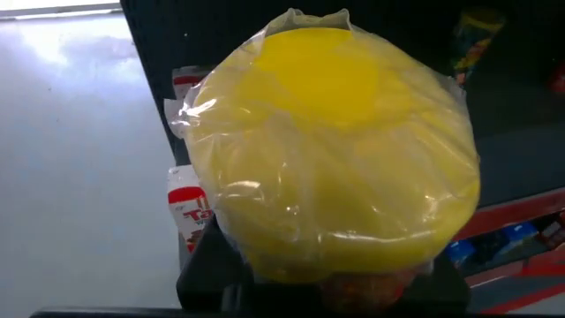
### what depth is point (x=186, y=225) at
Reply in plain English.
Depth: 32.4 centimeters.

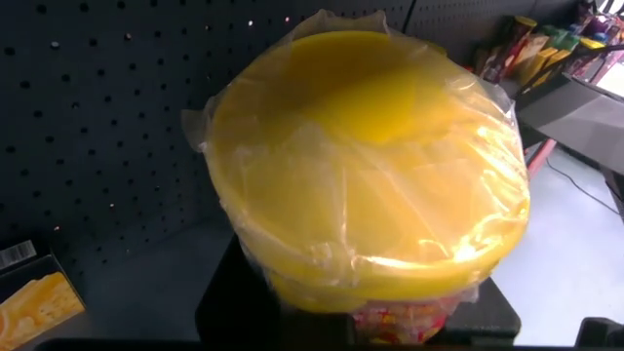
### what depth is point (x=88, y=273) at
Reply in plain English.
Depth: 36.1 centimeters.

